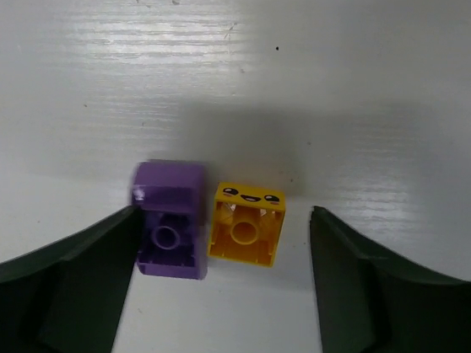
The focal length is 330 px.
Suppose a hand passes sideways just in front of the lens, blocking the purple brick at (170, 230) earlier than the yellow smiley-face brick at (247, 235). From which side, right or left, did it enter?
left
If we keep only the pixel columns to the right of the yellow smiley-face brick at (247, 235)'s center, is the purple brick at (170, 230)'s center kept?
no
